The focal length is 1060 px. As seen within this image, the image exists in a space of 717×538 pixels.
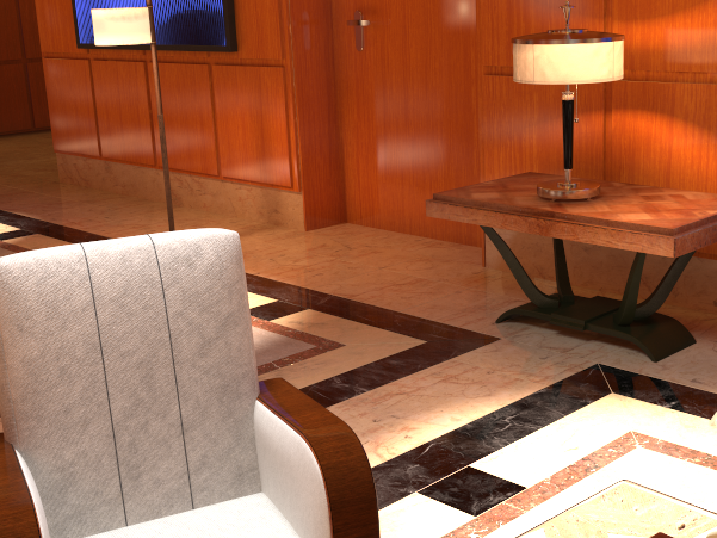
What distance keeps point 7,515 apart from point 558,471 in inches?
72.4

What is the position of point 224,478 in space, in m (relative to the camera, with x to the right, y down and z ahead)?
(-0.30, 0.47, 2.42)

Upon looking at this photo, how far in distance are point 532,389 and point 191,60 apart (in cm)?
427

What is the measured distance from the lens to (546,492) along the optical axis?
3.15 meters

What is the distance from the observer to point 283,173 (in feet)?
22.3

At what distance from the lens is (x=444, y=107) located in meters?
6.15

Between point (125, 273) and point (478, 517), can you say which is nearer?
point (125, 273)

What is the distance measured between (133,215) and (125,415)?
5.47 metres

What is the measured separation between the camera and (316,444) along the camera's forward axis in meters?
2.16

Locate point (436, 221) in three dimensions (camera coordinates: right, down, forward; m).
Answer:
(0.47, -0.29, 6.40)

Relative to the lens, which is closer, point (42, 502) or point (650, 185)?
point (42, 502)

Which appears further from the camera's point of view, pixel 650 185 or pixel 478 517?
pixel 650 185

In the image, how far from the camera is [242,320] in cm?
244

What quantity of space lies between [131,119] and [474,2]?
3.24 metres

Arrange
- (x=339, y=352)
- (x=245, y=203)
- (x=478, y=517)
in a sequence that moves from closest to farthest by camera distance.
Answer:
(x=478, y=517)
(x=339, y=352)
(x=245, y=203)

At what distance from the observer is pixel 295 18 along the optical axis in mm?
6518

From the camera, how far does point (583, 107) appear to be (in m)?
4.96

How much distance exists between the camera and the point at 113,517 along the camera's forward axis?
2.33 m

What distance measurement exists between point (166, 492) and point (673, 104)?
3.13 meters

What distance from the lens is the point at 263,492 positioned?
2.48 meters

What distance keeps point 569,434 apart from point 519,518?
0.61m

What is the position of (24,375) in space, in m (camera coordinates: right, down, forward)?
(-0.69, 0.22, 2.26)

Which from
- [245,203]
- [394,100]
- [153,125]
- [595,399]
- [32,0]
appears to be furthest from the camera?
[32,0]
